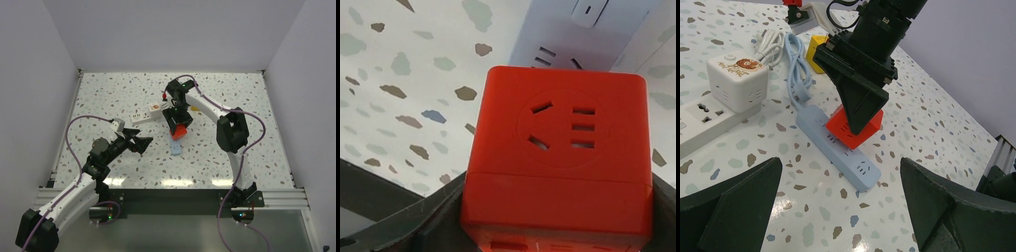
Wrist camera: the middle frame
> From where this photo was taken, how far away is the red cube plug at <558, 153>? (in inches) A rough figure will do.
5 inches
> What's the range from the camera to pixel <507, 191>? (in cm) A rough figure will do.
11 centimeters
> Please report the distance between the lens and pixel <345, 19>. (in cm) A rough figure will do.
23 centimeters
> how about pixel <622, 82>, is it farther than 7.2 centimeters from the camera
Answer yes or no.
yes
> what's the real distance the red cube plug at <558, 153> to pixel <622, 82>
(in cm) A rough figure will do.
4 centimeters
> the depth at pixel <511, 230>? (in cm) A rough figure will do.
11 centimeters
